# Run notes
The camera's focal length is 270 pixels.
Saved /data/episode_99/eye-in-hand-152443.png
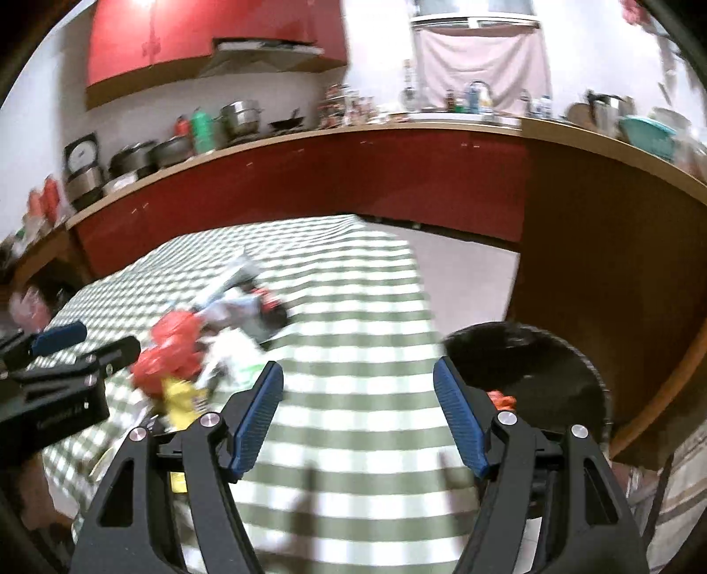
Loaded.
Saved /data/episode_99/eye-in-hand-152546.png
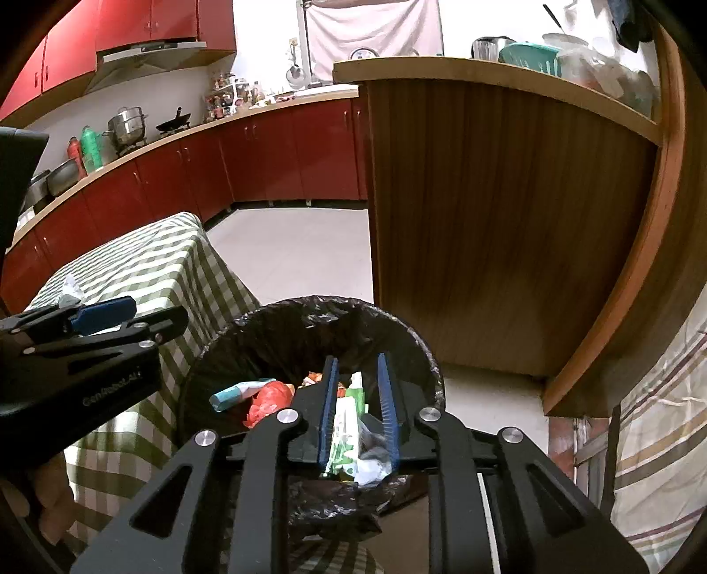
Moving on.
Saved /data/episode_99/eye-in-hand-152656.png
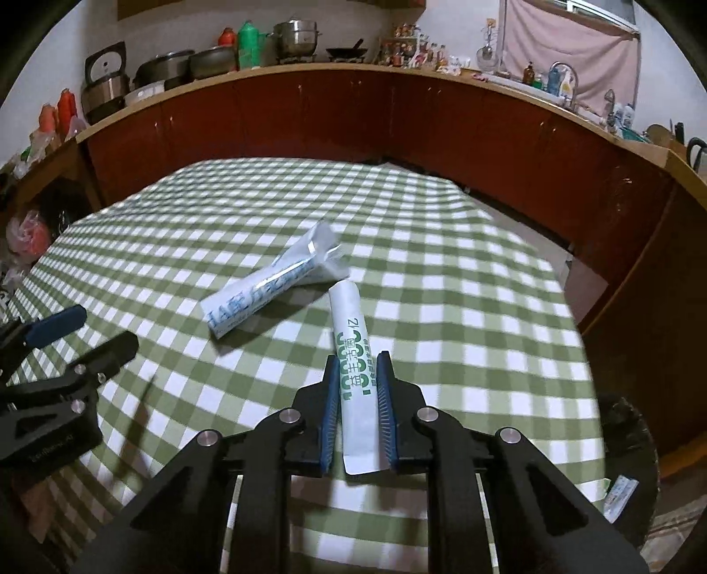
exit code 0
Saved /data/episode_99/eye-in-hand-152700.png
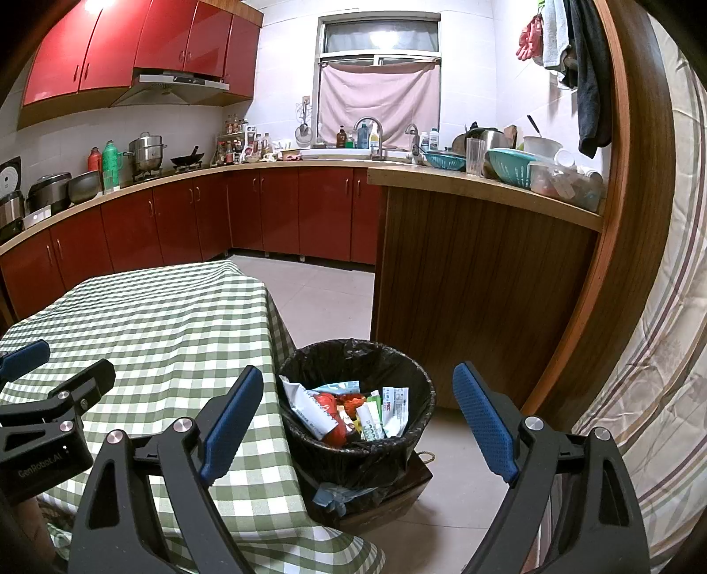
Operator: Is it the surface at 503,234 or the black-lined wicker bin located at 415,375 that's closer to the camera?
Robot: The closer one is the black-lined wicker bin located at 415,375.
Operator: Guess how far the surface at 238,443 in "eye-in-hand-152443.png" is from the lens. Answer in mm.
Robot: The surface at 238,443 in "eye-in-hand-152443.png" sits about 66 millimetres away.
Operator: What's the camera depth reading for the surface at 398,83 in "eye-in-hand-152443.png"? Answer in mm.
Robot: 1708 millimetres, roughly.
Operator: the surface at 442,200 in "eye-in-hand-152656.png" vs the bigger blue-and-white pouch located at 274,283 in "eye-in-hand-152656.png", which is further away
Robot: That would be the surface at 442,200 in "eye-in-hand-152656.png".
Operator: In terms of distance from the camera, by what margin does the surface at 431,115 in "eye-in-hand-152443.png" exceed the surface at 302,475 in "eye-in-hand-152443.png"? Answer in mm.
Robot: Depth difference is 1608 millimetres.
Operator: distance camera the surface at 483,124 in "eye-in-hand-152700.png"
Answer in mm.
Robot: 1651 millimetres or so.
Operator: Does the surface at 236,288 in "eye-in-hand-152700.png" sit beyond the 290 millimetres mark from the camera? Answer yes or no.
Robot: Yes
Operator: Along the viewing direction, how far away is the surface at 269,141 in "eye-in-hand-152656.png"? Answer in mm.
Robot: The surface at 269,141 in "eye-in-hand-152656.png" sits about 1140 millimetres away.
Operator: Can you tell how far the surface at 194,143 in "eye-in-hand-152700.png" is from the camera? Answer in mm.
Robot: It's 1814 millimetres away.
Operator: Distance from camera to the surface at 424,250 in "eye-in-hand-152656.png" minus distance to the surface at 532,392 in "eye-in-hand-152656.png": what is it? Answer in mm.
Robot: Roughly 90 millimetres farther from the camera.
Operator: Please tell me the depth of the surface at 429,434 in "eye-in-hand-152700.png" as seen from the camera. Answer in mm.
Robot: 821 millimetres, roughly.
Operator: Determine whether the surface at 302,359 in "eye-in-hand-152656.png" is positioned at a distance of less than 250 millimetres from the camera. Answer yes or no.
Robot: Yes
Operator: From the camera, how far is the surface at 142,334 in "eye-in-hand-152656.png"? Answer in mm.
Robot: Roughly 154 millimetres from the viewpoint.
